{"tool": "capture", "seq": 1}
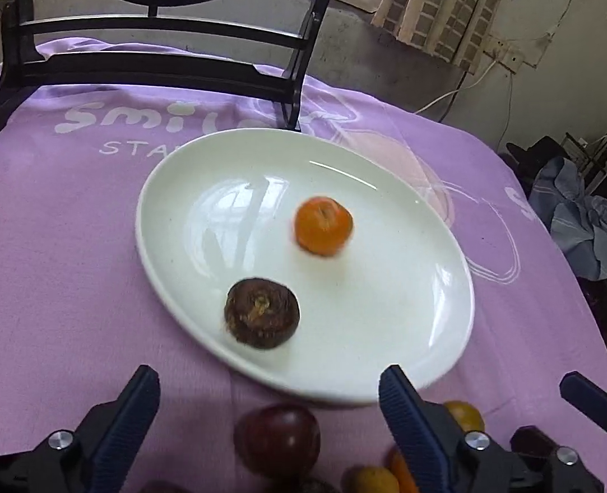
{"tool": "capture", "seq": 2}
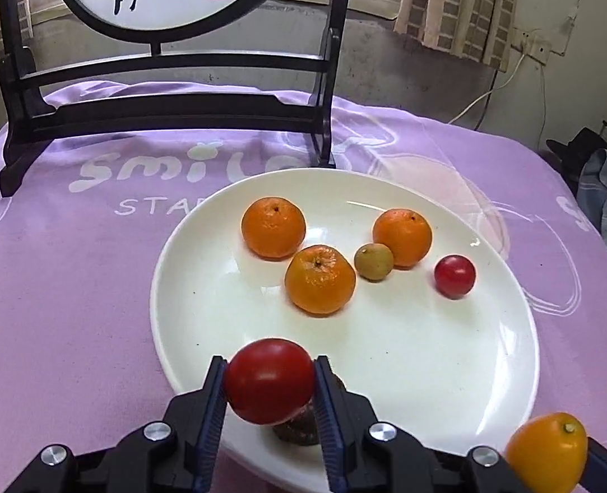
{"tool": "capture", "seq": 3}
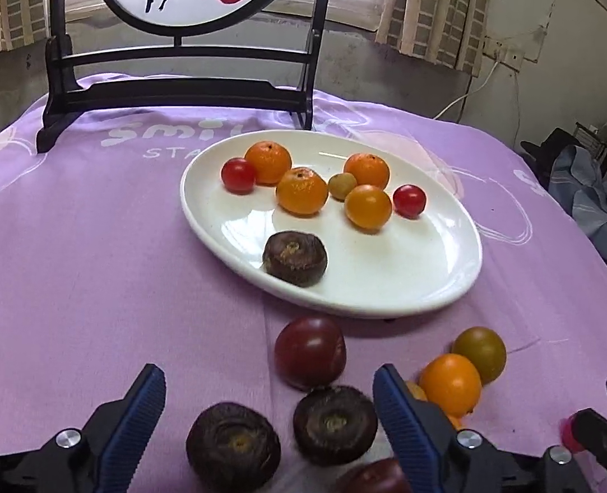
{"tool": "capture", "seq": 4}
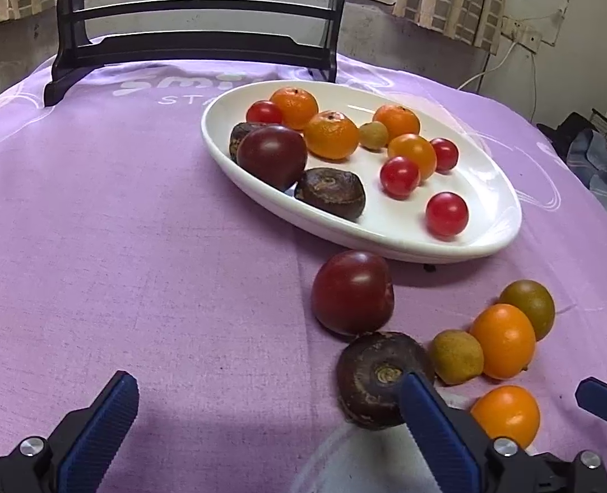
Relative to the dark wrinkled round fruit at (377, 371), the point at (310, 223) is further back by 40 millimetres.
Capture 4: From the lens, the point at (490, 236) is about 214 millimetres away.
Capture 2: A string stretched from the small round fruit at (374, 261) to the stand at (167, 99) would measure 265 millimetres.
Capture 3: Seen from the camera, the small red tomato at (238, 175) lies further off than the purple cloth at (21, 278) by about 99 millimetres.
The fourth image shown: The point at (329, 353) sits 151 millimetres from the camera.
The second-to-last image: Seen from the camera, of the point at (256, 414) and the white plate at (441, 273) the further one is the white plate at (441, 273).
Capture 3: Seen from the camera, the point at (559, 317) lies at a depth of 266 millimetres.
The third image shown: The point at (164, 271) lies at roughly 223 millimetres from the camera.
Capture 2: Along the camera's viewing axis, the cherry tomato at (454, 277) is 233 millimetres out.
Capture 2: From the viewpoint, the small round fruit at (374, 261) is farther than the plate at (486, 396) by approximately 49 millimetres.
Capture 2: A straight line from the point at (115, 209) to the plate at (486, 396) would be 313 millimetres long.
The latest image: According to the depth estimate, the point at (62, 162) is 216 millimetres from the camera.
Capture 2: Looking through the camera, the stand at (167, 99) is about 318 millimetres away.
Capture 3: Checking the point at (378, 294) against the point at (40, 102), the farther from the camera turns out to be the point at (40, 102).
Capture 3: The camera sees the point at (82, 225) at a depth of 240 millimetres.
